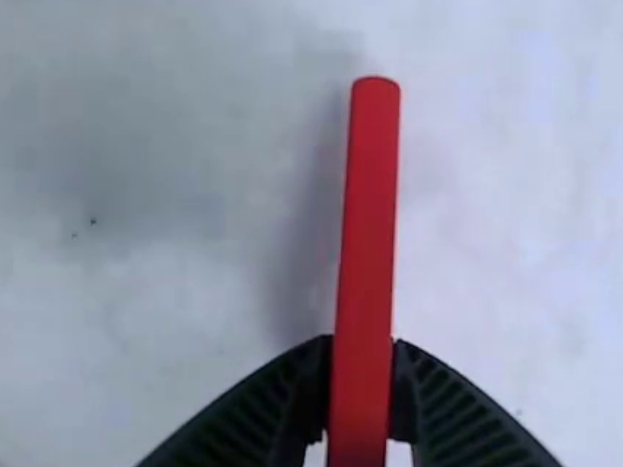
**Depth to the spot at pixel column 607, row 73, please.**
116 mm.

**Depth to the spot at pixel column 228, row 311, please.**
152 mm.

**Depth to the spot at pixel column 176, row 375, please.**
163 mm.

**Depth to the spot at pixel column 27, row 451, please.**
183 mm.

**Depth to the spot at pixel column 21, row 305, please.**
160 mm.

